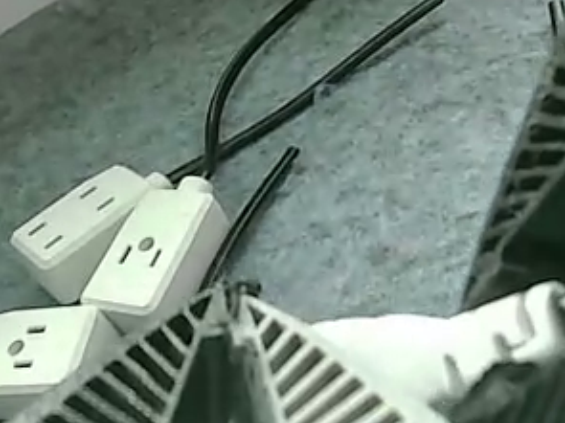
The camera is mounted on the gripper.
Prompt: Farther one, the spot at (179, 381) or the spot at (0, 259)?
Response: the spot at (0, 259)

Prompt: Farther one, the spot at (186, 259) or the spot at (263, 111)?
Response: the spot at (263, 111)

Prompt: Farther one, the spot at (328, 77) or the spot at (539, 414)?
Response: the spot at (328, 77)

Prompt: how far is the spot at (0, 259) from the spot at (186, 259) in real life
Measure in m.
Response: 0.096m

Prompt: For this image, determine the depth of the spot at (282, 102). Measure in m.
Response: 0.329m

